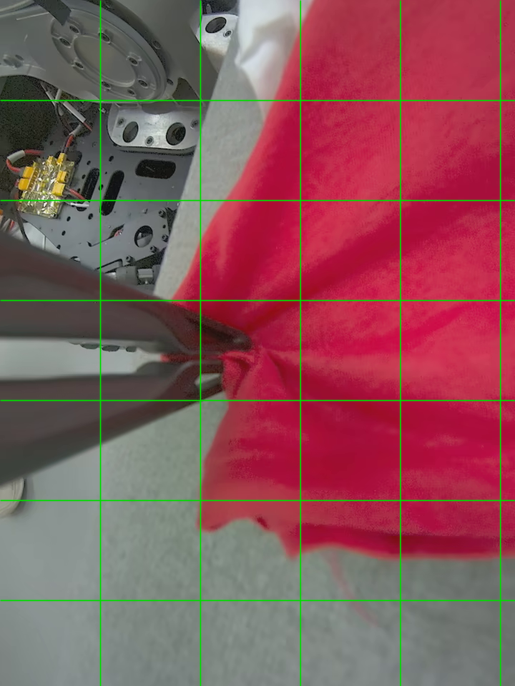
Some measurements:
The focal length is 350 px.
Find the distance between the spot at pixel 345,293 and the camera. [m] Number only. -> 0.094
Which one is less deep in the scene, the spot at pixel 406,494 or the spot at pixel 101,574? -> spot at pixel 406,494
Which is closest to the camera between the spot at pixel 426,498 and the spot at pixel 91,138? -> spot at pixel 426,498
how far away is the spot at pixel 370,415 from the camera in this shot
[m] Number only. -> 0.082
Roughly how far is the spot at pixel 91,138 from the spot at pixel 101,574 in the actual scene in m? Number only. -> 0.516
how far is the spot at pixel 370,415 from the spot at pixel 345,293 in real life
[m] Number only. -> 0.033
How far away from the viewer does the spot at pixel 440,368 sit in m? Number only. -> 0.075
